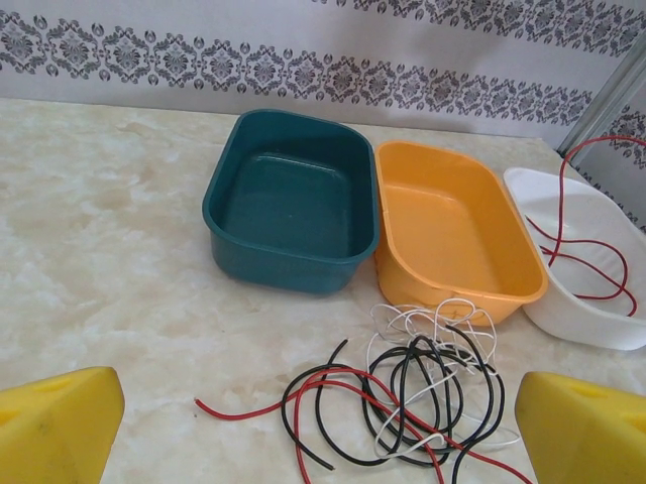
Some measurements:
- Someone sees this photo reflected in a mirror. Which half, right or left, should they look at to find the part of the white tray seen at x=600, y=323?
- left
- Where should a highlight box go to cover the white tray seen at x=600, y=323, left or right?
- right
